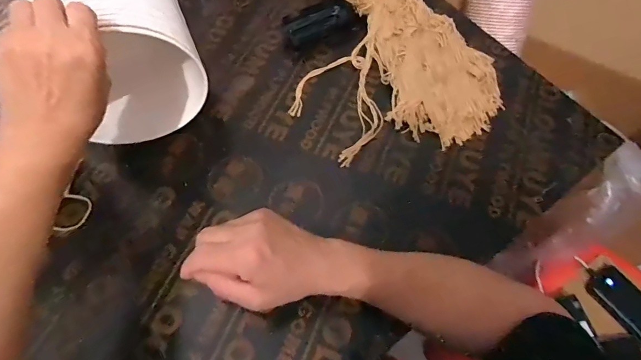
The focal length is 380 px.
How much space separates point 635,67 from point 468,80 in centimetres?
84.0

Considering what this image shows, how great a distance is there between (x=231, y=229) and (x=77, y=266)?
22.0 centimetres

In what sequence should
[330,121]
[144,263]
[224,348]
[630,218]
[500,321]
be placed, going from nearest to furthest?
[500,321] → [224,348] → [144,263] → [330,121] → [630,218]

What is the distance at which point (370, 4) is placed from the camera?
55.4cm

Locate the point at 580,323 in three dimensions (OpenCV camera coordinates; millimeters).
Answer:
(471, 258, 665)

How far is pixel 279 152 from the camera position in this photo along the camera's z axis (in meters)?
0.483

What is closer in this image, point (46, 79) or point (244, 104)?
point (46, 79)

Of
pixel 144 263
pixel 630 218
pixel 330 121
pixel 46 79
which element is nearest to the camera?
pixel 46 79

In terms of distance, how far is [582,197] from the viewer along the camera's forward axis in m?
0.714

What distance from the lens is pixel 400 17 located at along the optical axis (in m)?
0.534

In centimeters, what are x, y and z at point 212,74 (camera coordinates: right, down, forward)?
(-15.0, -14.8, 53.0)

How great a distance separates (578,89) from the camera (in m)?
1.217

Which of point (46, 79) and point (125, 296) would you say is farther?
point (125, 296)

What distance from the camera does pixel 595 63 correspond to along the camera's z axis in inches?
42.77

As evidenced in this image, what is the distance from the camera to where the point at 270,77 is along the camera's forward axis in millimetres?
534

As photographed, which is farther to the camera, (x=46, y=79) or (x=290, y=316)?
(x=290, y=316)

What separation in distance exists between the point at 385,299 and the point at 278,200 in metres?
0.176

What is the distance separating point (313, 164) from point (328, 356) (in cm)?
21.8

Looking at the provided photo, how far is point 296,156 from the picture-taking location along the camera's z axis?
481mm

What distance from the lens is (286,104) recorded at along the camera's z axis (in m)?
0.516

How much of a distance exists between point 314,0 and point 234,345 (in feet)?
1.654

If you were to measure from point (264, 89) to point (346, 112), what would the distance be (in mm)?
117

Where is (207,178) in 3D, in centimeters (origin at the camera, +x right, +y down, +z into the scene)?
(-13.7, -0.2, 46.6)
